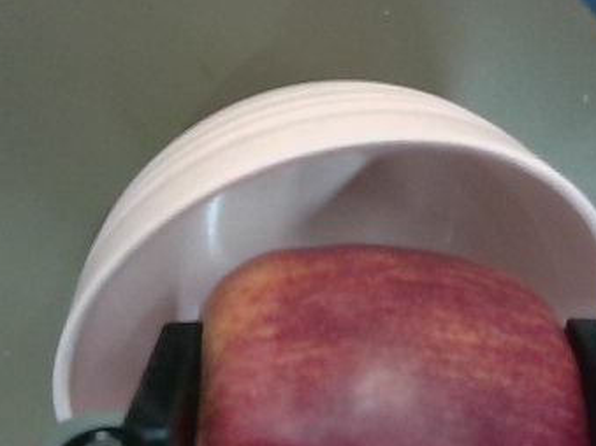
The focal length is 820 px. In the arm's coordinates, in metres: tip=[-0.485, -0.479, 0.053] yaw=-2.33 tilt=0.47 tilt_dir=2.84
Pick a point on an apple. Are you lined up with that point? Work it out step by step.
Apple: pixel (392, 436)
Going straight down, the gripper lands at: (334, 221)
Offset right in the picture ≈ -0.007 m (measured parallel to the ground, though from here the point appears right of the landing spot)
Offset up in the picture ≈ 0.022 m (measured parallel to the ground, though from here the point appears below the landing spot)
Picture right, in the arm's axes = (cos(yaw), sin(yaw)) = (cos(-2.33), sin(-2.33)) = (-0.688, -0.725)
Picture up, in the arm's axes = (-sin(yaw), cos(yaw)) = (0.725, -0.688)
Move = offset right × picture right + offset up × picture up = -0.007 × (-0.688, -0.725) + 0.022 × (0.725, -0.688) = (0.021, -0.010) m
Goal = tip + move = (-0.485, -0.479) + (0.021, -0.010) = (-0.464, -0.489) m
Length of the move = √(0.021² + (-0.010)²) = 0.023 m
Lined up (within 0.02 m)? 0.023 ≥ 0.02, so no
